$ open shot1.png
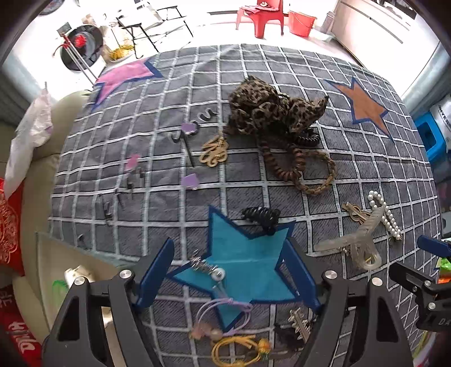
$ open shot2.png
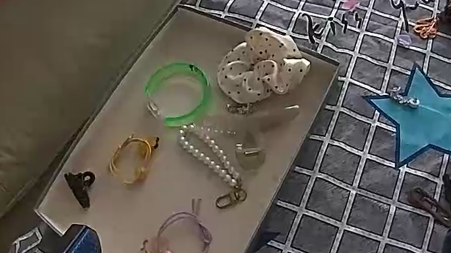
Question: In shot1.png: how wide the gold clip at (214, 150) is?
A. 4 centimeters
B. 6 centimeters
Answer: A

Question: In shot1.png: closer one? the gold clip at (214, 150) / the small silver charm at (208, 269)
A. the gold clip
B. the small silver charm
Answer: B

